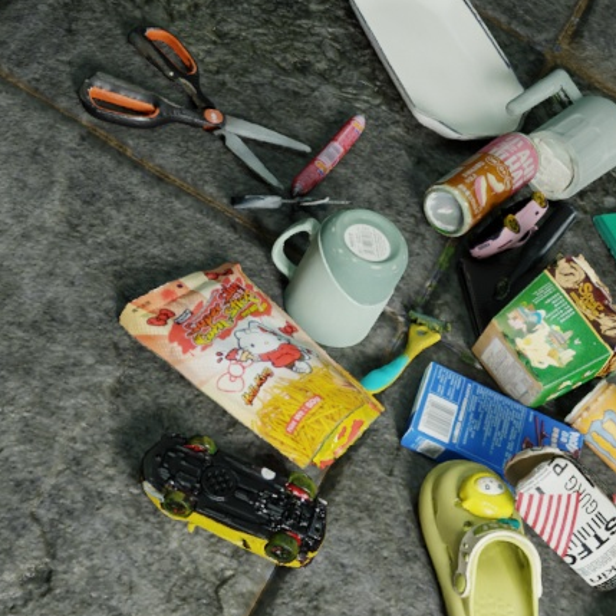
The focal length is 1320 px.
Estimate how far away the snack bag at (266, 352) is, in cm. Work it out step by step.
Opposite edges: (165, 282), (343, 455)
Physical size across the view ≈ 20.7 cm
Size in the image = √((343 − 165)² + (455 − 282)²) = 248 px
Distance from the camera = focal length × physical size / size in the image = 1320 × 20.7 / 248 = 110.2 cm
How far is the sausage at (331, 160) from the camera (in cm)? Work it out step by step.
Opposite edges: (364, 117), (293, 196)
Physical size across the view ≈ 10.5 cm
Size in the image = √((364 − 293)² + (196 − 117)²) = 106 px
Distance from the camera = focal length × physical size / size in the image = 1320 × 10.5 / 106 = 130.8 cm
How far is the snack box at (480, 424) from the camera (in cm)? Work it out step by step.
Opposite edges: (421, 380), (576, 453)
Physical size across the view ≈ 15.2 cm
Size in the image = √((576 − 421)² + (453 − 380)²) = 171 px
Distance from the camera = focal length × physical size / size in the image = 1320 × 15.2 / 171 = 117.3 cm
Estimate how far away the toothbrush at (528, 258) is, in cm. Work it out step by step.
Opposite edges: (570, 204), (497, 301)
Physical size across the view ≈ 12.0 cm
Size in the image = √((570 − 497)² + (301 − 204)²) = 121 px
Distance from the camera = focal length × physical size / size in the image = 1320 × 12.0 / 121 = 130.9 cm
